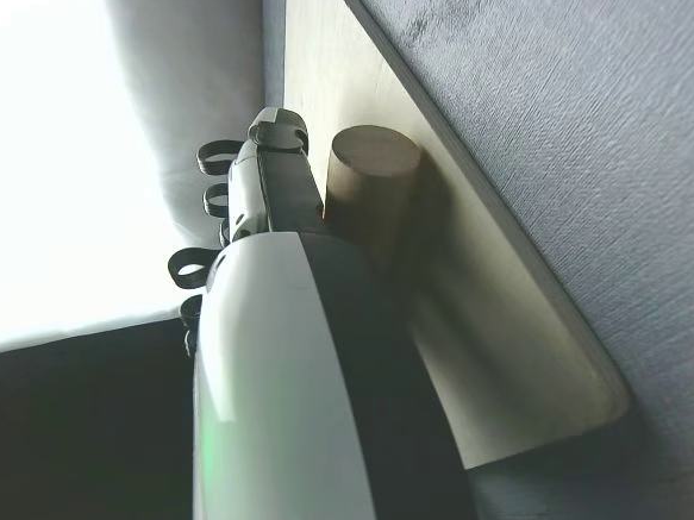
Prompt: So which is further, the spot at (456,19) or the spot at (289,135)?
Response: the spot at (289,135)

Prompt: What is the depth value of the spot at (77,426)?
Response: 47.9 centimetres

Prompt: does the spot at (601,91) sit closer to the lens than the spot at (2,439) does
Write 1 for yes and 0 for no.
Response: 1

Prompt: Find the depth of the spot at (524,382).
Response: 9.2 centimetres

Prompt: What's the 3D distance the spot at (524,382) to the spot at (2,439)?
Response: 63.7 centimetres

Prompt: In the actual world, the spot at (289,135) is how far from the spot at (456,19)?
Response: 6.2 centimetres

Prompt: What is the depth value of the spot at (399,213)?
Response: 11.7 centimetres

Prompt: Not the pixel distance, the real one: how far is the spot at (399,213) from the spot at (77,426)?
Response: 56.7 centimetres

